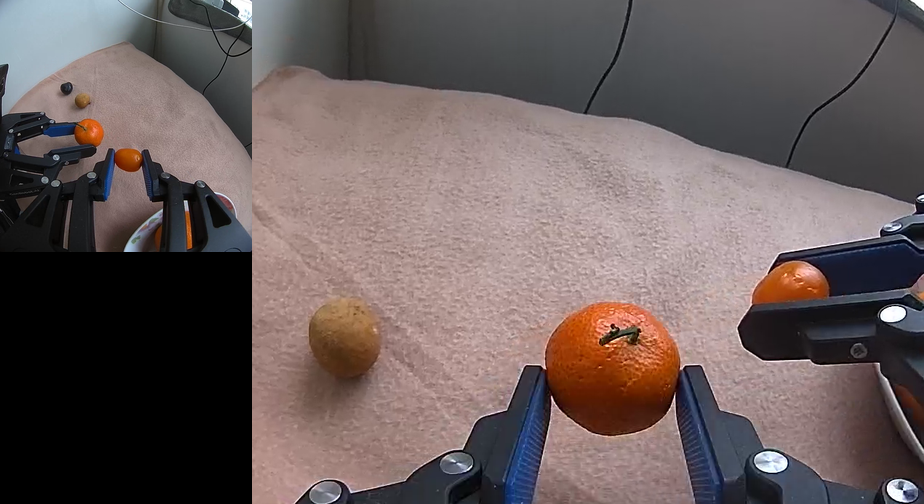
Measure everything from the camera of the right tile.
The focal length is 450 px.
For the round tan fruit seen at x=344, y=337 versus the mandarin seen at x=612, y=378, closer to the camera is the mandarin.
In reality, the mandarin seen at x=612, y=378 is 0.035 m wide.
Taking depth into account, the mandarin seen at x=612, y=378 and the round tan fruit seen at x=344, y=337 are 0.091 m apart.
